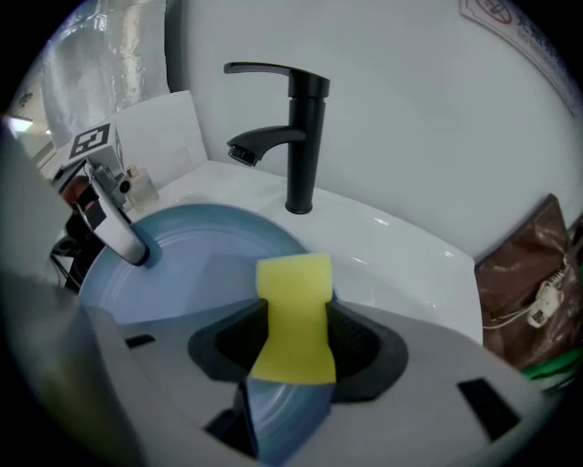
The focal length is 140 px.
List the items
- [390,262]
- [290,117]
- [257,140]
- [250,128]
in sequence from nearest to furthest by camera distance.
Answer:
[257,140]
[290,117]
[390,262]
[250,128]

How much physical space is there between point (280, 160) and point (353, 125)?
6.53 inches

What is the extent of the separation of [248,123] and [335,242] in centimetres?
31.6

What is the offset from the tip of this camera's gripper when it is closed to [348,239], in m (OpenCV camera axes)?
(0.082, -0.043, 0.080)

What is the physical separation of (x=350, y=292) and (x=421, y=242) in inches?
5.92

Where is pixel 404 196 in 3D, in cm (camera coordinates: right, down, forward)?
(18.7, -6.2, 19.5)

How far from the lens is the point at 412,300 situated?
0.13 metres

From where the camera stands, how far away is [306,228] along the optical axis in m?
0.20

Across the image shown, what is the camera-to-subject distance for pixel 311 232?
0.643 ft

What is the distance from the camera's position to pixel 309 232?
0.644ft

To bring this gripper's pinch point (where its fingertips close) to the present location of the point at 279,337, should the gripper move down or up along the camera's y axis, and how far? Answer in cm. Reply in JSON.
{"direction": "down", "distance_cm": 2.5}

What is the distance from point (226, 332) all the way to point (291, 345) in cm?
5.9

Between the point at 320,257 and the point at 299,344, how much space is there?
6.7 cm

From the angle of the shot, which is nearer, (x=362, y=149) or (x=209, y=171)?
(x=362, y=149)

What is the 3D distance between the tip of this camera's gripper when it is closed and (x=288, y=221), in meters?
0.12

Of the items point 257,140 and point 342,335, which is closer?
point 342,335

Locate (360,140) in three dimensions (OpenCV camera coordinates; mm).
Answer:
(103, -148, 183)

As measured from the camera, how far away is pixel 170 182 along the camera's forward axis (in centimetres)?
29.1

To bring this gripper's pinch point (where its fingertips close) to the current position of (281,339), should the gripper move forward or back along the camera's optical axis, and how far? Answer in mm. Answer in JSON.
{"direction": "back", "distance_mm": 20}

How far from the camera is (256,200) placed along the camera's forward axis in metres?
0.24

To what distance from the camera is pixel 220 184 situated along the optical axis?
27.4 cm

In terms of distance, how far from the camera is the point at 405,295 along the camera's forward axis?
13.7 cm

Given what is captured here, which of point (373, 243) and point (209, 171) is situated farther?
point (209, 171)

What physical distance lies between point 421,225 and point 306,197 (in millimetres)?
221

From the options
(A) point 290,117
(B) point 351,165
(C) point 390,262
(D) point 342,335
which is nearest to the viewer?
(D) point 342,335

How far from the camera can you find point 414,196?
0.609ft

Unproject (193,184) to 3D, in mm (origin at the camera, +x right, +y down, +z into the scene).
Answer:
(-248, -117, 281)
